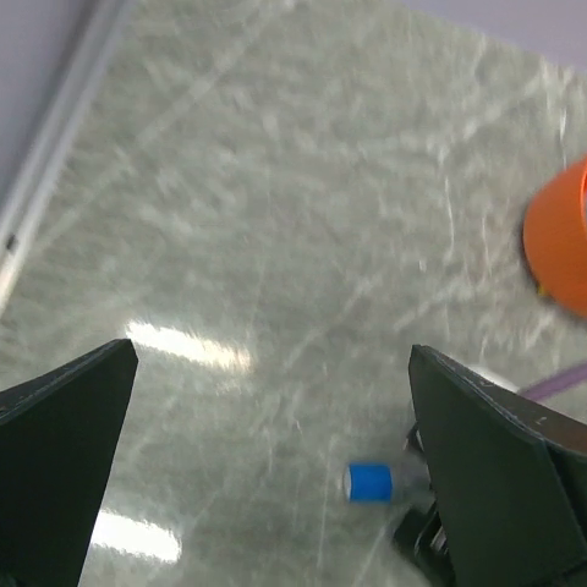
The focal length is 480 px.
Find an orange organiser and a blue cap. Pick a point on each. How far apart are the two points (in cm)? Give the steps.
Orange organiser: at (574, 272), depth ~ 38.2 cm
Blue cap: at (367, 479), depth ~ 36.2 cm
Difference in the image plane ~ 23.2 cm
Depth difference = 38.2 - 36.2 = 2.0 cm
Distance = sqrt(difference in the image plane**2 + depth difference**2) = sqrt(23.2**2 + 2.0**2) = 23.3 cm
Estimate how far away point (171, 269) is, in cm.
39.6
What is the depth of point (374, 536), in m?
0.375
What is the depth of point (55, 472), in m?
0.100
